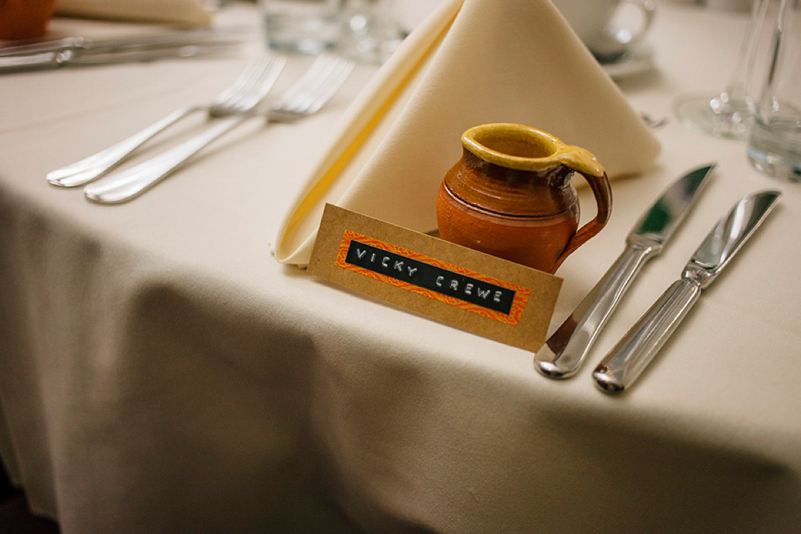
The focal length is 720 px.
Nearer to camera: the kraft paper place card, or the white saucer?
the kraft paper place card
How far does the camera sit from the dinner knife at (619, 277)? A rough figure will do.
269 mm
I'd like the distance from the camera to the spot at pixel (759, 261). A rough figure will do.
292 mm
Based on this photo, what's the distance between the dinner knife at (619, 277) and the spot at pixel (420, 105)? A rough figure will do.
102 mm
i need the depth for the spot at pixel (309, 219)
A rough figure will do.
287 mm
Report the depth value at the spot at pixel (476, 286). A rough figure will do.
244 mm
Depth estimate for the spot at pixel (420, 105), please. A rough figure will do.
284 mm
